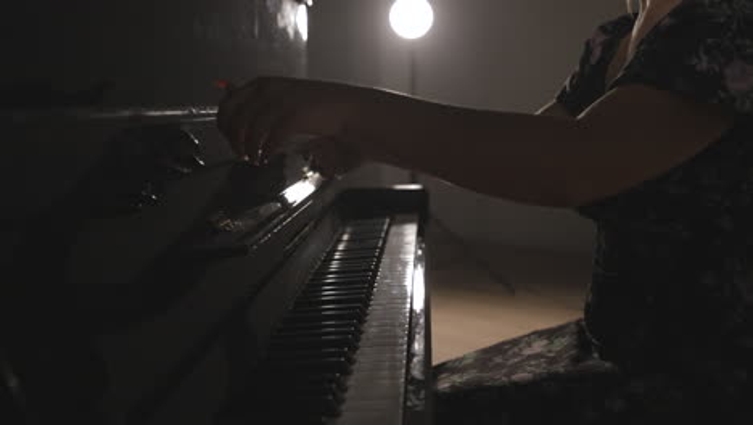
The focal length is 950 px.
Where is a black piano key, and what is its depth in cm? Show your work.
Pixel: (314, 353)
Endpoints: (267, 353), (354, 353)
Size in the image = 354 - 267 = 87 px
Actual size ~ 8.5 cm
Distance from the camera = focal length * actual size / size in the image = 950 * 8.5 / 87 = 92.8 cm
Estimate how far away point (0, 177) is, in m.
0.633
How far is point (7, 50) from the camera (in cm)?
67.8
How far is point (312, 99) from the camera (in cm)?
78.7
